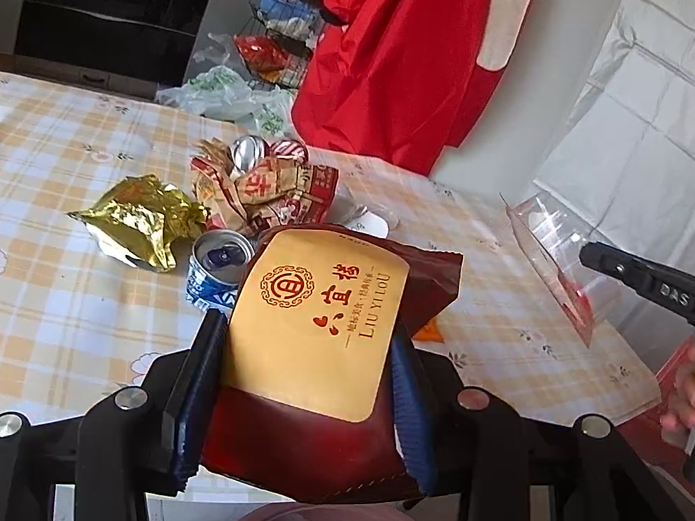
real distance the gold foil wrapper at column 141, row 216 to the yellow label at column 316, row 311:
30.5cm
camera-nearest of the yellow label and the red jacket:
the yellow label
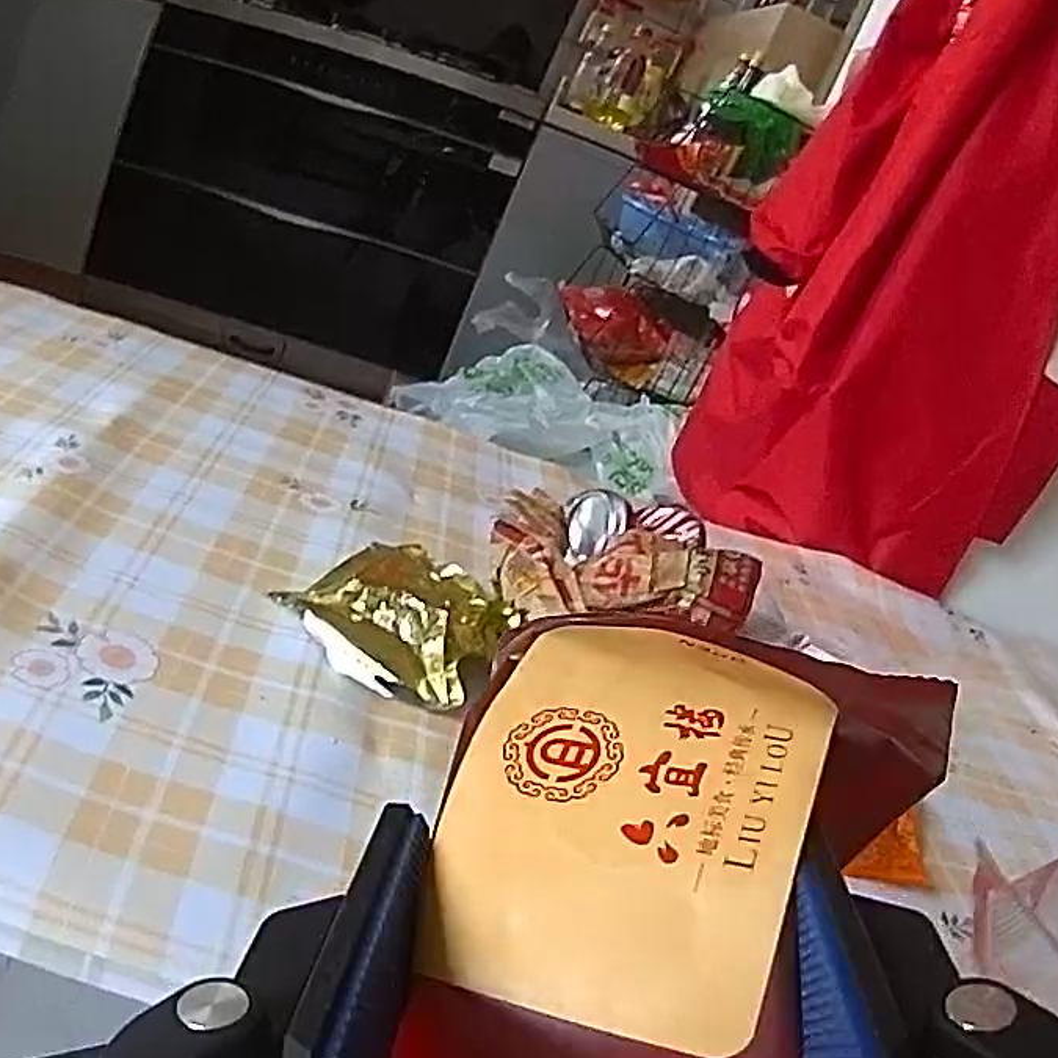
real distance the red jacket at column 889, row 406 to the gold foil wrapper at column 409, row 626:
53.9cm
camera-nearest of the yellow label and the gold foil wrapper at column 409, row 626:
the yellow label
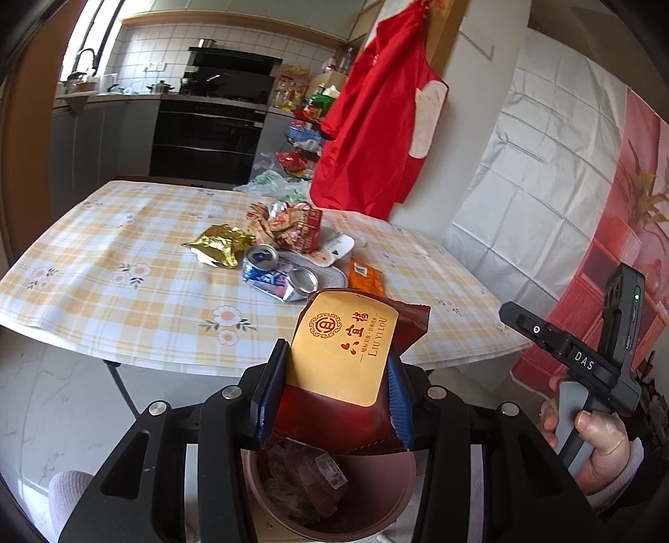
real distance the gold foil wrapper at column 219, row 242 to the yellow label at column 340, row 347:
38.0cm
camera-nearest of the yellow label and the red jacket:
the yellow label
